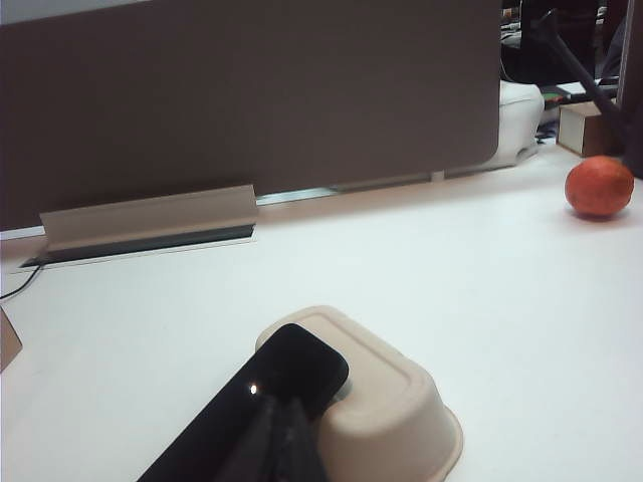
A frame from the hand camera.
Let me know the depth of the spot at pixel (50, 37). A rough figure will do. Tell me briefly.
The camera is 692 millimeters from the spot at pixel (50, 37).
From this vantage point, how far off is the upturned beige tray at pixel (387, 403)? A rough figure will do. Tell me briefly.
About 306 millimeters from the camera.
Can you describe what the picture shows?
A white table holds a dark phone-like object leaning on an upturned beige container, with a round reddish object to the right and a large dark panel behind.
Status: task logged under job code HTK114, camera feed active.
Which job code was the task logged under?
HTK114
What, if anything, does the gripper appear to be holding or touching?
It isn't clear that the gripper is holding anything, though a dark blurry shape at the bottom edge overlaps the items there.
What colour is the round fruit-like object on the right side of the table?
Orange-red
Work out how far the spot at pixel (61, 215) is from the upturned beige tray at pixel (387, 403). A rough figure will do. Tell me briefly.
Around 715 millimeters.
